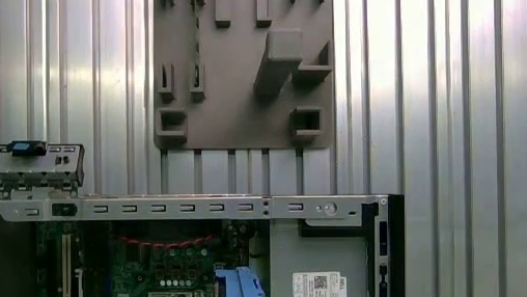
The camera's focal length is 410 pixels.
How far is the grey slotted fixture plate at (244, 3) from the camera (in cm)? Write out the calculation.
True size ~ 20.1 cm
Edge pixels: (154, 53), (332, 51)
Size in pixels = sqrt((332 - 154)**2 + (53 - 51)**2) = 178 px
Distance = focal length * true size / size in pixels = 410 * 20.1 / 178 = 46.3 cm
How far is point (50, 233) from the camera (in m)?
0.47
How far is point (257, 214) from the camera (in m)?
0.31
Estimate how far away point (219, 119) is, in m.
0.47
